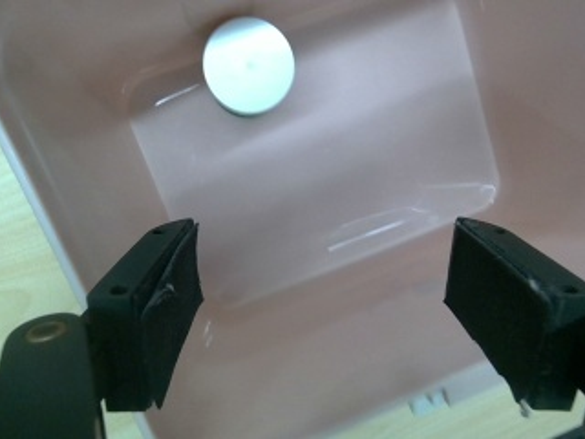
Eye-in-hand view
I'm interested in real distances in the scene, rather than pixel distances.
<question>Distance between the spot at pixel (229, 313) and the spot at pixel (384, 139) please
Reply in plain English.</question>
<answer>The distance of the spot at pixel (229, 313) from the spot at pixel (384, 139) is about 14.4 cm.</answer>
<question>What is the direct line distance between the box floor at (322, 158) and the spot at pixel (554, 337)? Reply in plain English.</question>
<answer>Measured point to point, the box floor at (322, 158) and the spot at pixel (554, 337) are 18.2 cm apart.</answer>
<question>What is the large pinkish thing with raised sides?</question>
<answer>A plastic box or tray</answer>
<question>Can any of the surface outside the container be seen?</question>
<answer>Yes, at the edges</answer>
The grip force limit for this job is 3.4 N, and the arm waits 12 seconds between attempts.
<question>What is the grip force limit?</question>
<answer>3.4 N</answer>
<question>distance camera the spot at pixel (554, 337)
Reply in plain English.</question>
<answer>The spot at pixel (554, 337) has a depth from the camera of 6.9 cm.</answer>
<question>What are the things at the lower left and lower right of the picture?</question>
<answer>Black gripper fingers</answer>
